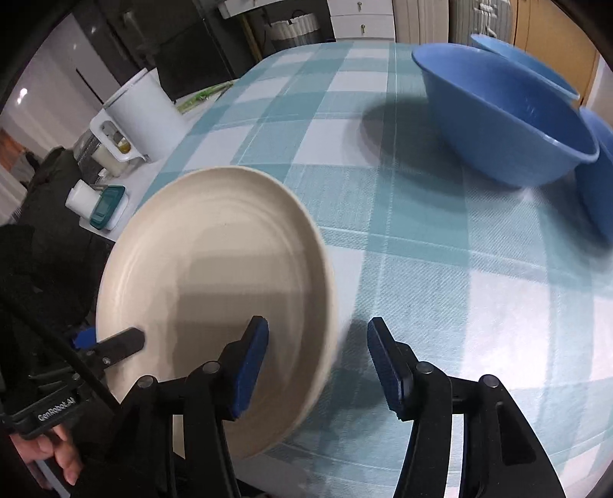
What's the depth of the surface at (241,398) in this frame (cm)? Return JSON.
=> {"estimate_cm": 6.9}
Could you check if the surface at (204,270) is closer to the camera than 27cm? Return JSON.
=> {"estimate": true}
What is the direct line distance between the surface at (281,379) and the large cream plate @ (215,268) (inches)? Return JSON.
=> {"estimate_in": 3.4}
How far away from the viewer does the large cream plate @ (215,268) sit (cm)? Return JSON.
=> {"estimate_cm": 15.4}
